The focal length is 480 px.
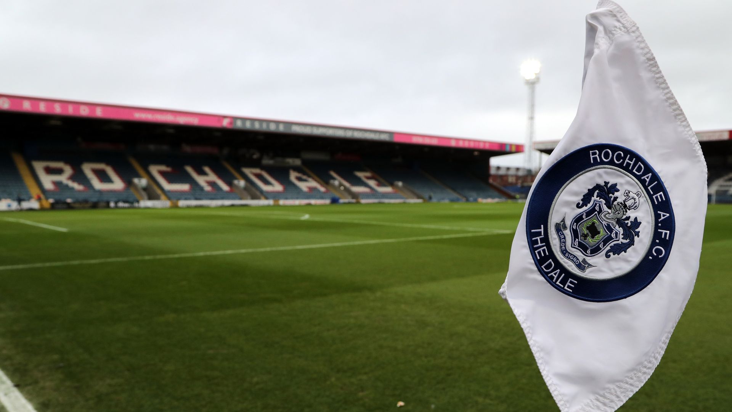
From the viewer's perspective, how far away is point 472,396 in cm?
294

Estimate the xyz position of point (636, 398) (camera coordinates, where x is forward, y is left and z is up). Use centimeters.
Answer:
(293, -164, -116)

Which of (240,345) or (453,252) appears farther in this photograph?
(453,252)

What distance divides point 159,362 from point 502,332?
281cm

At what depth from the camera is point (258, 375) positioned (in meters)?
3.29

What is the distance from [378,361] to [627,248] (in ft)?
8.02

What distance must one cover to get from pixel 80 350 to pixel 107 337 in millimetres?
351

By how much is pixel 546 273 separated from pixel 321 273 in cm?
590

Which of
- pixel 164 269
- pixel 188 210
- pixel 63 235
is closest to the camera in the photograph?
pixel 164 269

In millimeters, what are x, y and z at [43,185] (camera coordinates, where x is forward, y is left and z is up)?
(30078, 20080, 1245)

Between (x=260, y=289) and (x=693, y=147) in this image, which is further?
(x=260, y=289)

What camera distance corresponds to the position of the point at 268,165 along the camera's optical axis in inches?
1713

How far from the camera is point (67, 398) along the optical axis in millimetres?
2969

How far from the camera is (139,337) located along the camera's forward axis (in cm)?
416

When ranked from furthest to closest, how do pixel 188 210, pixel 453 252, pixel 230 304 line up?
pixel 188 210, pixel 453 252, pixel 230 304

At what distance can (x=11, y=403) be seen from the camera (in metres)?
2.91

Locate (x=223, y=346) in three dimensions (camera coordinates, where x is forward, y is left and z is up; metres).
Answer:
(3.91, 1.15, -1.13)

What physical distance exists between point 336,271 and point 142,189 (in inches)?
1183

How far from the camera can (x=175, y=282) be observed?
21.5 ft

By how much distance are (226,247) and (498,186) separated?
157 feet

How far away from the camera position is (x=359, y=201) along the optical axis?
40656 mm

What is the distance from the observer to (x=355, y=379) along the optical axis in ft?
10.5

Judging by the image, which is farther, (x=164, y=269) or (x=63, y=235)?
(x=63, y=235)
